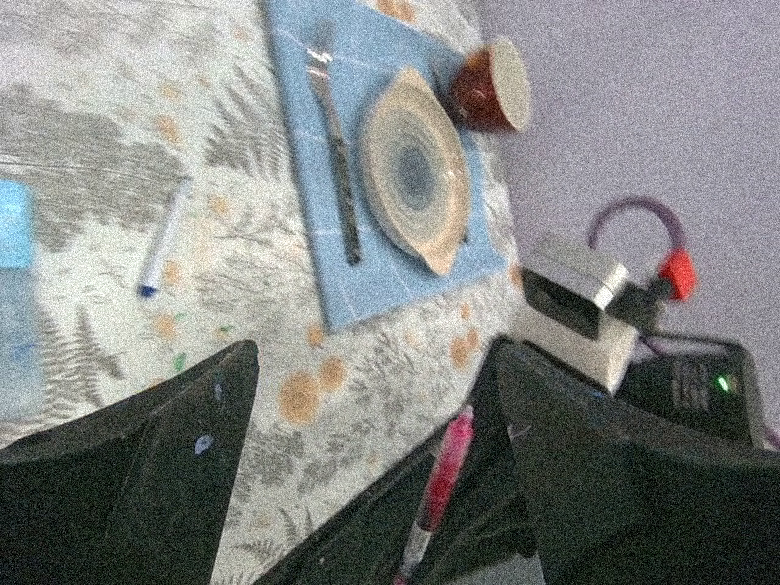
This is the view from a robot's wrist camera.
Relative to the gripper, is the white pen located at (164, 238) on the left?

yes

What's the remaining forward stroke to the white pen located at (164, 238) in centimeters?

14.0 cm

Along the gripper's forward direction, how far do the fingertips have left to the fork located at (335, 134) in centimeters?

30.3 cm

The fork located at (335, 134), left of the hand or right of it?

left

